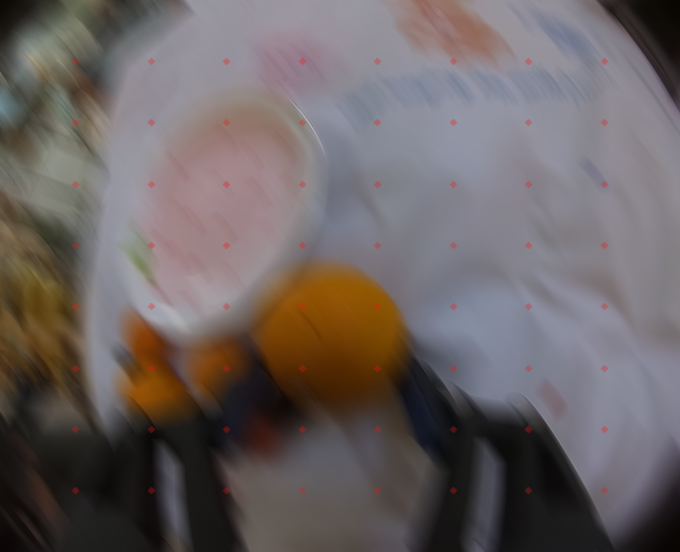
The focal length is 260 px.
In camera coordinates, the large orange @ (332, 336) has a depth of 0.094 m.
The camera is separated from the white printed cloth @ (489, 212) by 0.116 m.
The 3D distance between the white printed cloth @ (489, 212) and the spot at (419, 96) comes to 0.098 m.
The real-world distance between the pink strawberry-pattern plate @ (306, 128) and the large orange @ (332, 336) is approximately 0.134 m.
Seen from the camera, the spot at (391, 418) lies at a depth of 0.115 m.
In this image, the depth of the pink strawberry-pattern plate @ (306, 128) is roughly 0.150 m.
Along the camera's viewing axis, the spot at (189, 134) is 0.195 m out.
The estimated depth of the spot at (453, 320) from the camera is 0.114 m.
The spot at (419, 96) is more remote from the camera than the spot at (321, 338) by 0.046 m.
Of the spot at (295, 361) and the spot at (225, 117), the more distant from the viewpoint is the spot at (225, 117).
